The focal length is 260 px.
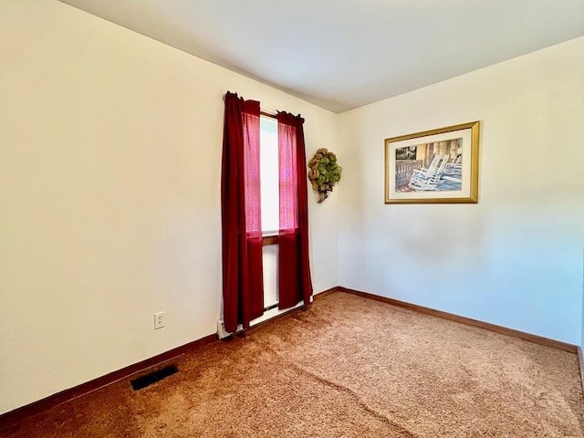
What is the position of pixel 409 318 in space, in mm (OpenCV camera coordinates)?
(1237, 1044, 2787)

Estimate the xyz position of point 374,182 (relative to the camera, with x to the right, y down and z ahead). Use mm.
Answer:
(1027, -459, 3285)

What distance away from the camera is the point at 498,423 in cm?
142

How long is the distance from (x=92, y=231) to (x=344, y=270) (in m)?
2.87

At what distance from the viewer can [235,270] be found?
92.4 inches

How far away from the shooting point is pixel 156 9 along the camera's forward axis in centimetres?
167

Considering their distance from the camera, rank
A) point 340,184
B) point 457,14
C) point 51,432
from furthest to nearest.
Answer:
point 340,184, point 457,14, point 51,432

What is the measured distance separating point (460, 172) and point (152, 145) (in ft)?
9.09

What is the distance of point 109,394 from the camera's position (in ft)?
5.52

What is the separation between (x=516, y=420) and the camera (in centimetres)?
144

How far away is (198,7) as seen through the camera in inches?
65.3

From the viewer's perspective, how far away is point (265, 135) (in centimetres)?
271

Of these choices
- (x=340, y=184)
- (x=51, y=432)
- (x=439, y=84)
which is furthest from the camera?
(x=340, y=184)

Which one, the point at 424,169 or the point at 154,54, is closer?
the point at 154,54

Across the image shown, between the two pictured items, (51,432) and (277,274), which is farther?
(277,274)

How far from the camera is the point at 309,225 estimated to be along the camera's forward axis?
329 centimetres

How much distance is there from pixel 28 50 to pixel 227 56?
125 cm

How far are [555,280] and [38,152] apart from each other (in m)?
3.81

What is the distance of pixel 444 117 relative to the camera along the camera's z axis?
8.87ft

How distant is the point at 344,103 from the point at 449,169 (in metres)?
1.45

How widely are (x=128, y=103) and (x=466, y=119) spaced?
294 centimetres

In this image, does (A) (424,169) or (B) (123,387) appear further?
(A) (424,169)

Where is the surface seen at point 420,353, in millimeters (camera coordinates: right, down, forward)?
(1024, 1075, 2111)
